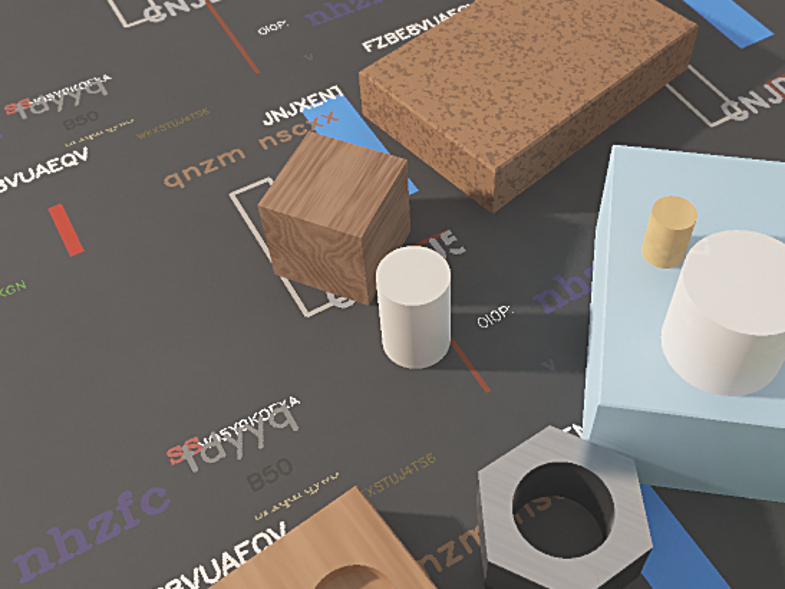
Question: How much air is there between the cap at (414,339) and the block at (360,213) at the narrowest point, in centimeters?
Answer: 0.9 centimetres

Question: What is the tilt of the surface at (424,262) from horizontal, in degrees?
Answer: 0 deg

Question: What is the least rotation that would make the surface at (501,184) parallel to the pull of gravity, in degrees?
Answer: 0 deg

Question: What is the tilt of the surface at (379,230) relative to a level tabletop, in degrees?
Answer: 90 deg

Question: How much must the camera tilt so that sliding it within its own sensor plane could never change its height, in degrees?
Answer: 36 deg

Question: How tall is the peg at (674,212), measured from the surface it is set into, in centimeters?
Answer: 1.6 centimetres

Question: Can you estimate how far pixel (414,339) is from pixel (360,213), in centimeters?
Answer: 3.8 centimetres

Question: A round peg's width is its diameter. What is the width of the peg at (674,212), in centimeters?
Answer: 1.1 centimetres

